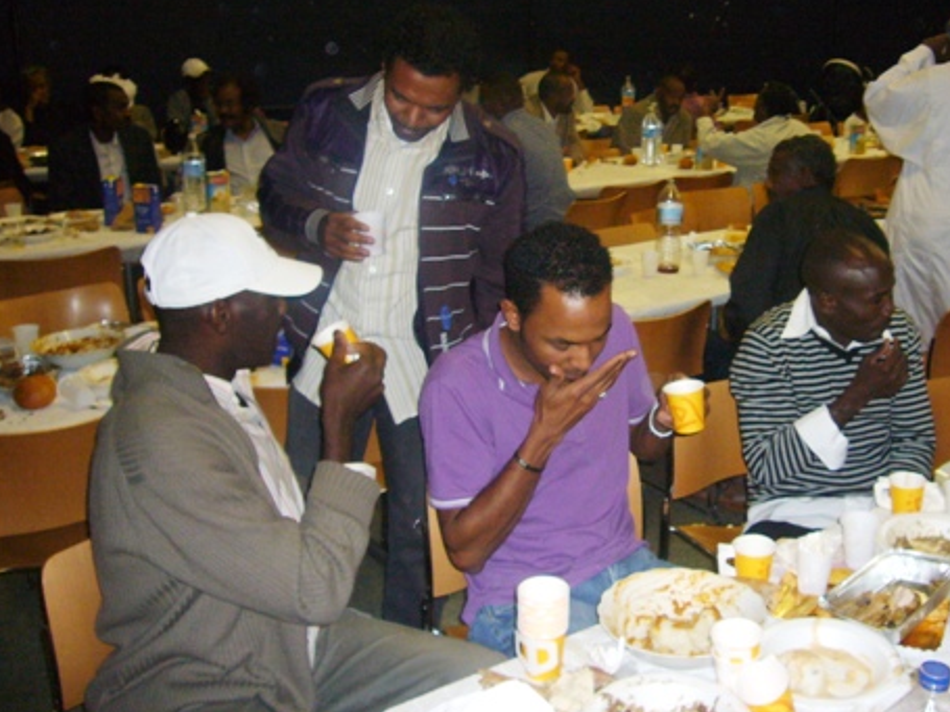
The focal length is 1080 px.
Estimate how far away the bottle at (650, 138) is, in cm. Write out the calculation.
Edges: (653, 102), (651, 166)
True span ≈ 33.8 cm
Apparent span = √((653 - 651)² + (166 - 102)²) = 64 px
Depth = focal length · true span / apparent span = 1080 · 33.8 / 64 = 570.4 cm
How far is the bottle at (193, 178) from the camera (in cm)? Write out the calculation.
Edges: (194, 144), (195, 212)
True span ≈ 28.6 cm
Apparent span = √((195 - 194)² + (212 - 144)²) = 68 px
Depth = focal length · true span / apparent span = 1080 · 28.6 / 68 = 454.2 cm
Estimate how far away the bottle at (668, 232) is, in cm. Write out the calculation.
Edges: (672, 181), (666, 273)
True span ≈ 30.9 cm
Apparent span = √((672 - 666)² + (273 - 181)²) = 92 px
Depth = focal length · true span / apparent span = 1080 · 30.9 / 92 = 362.7 cm
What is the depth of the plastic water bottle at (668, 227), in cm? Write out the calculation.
Edges: (670, 181), (670, 273)
True span ≈ 31.2 cm
Apparent span = 273 - 181 = 92 px
Depth = focal length · true span / apparent span = 1080 · 31.2 / 92 = 366.3 cm
